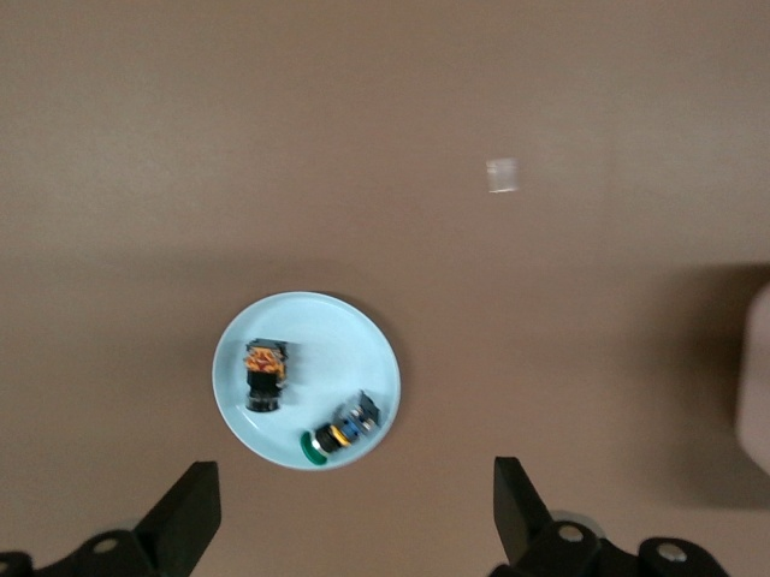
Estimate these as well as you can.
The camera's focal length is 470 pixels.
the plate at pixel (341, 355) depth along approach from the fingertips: 304 mm
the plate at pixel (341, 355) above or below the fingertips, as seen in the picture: Above
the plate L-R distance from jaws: Left 38 mm
